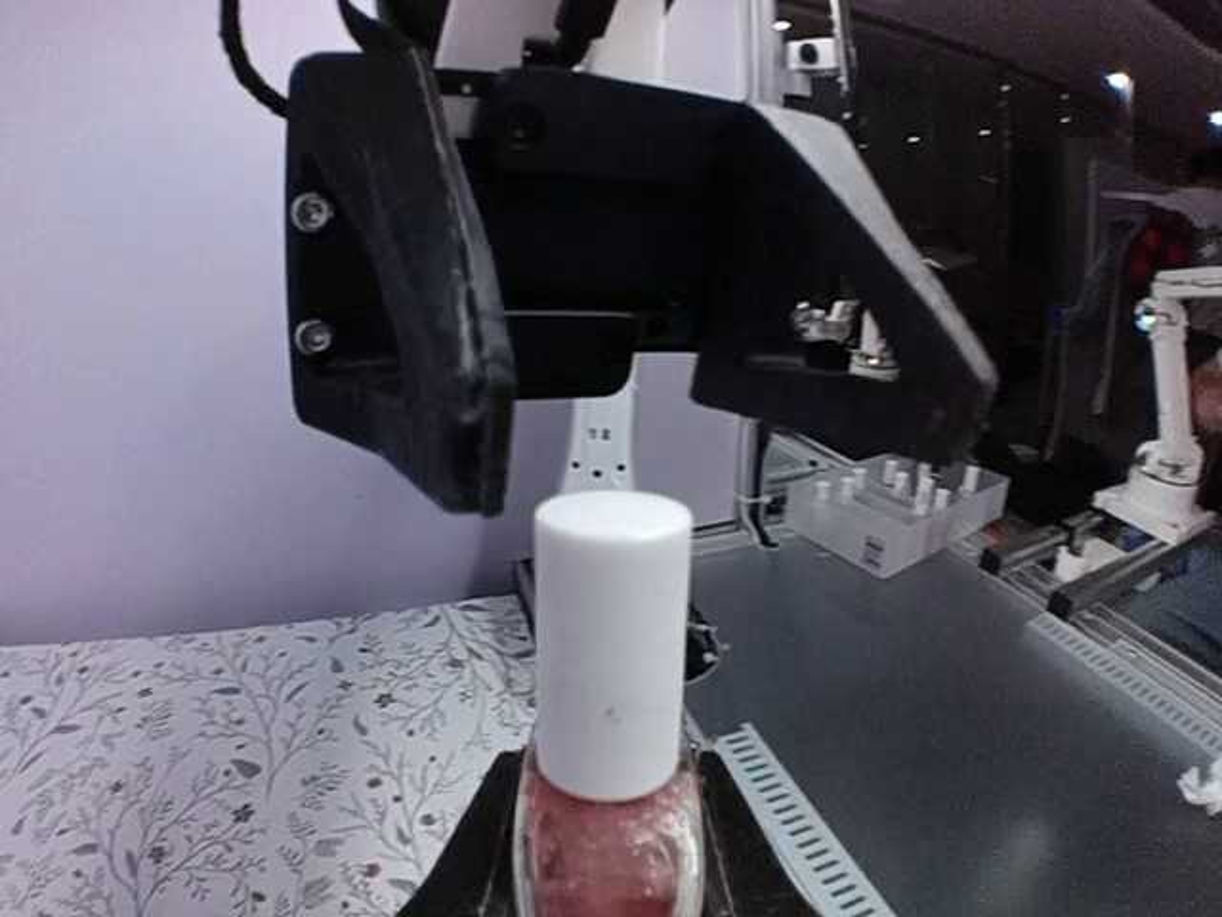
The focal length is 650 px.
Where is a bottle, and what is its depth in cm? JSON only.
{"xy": [608, 830], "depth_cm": 6.2}
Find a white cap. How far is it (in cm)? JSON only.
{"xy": [613, 549], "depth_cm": 5.8}
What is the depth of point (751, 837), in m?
0.06
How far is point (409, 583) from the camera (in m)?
0.70
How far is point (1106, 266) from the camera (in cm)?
111.0
